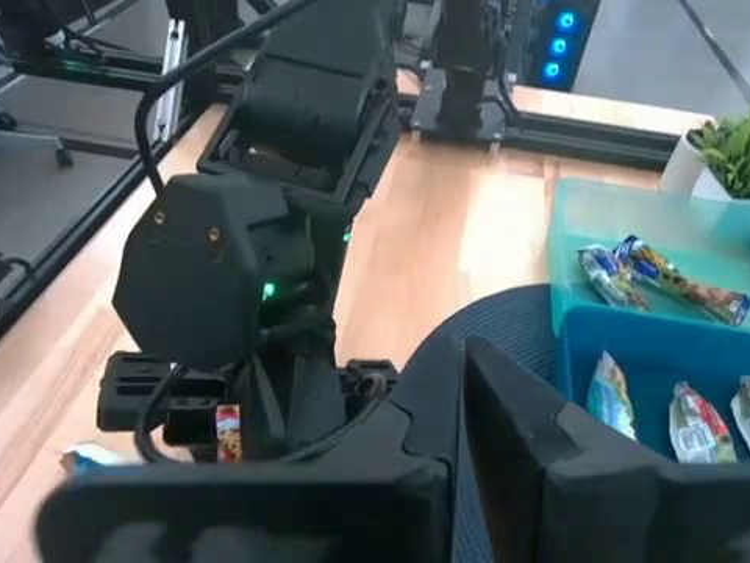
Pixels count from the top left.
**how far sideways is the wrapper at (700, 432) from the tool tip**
21.2 cm right.

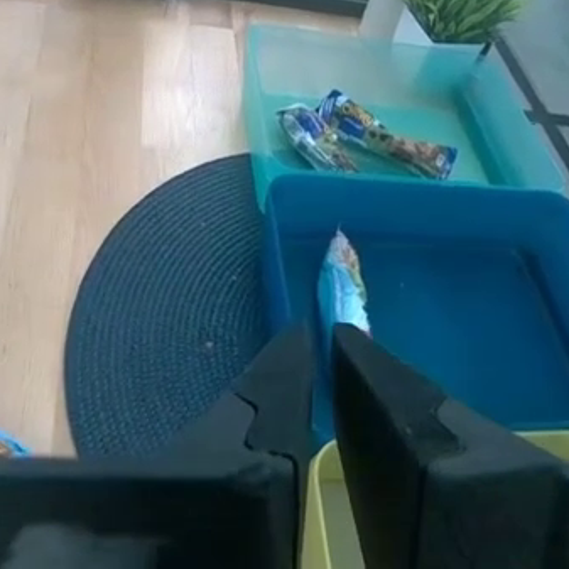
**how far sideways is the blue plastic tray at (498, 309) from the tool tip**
18.7 cm right.

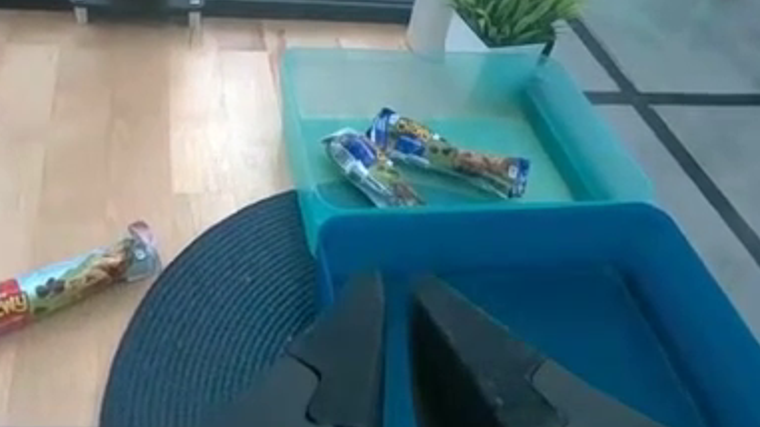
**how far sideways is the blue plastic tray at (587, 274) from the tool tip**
18.9 cm right.

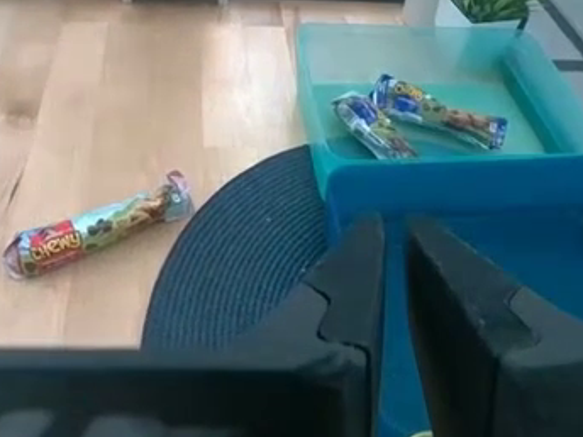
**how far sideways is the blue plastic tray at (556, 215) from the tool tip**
18.9 cm right.

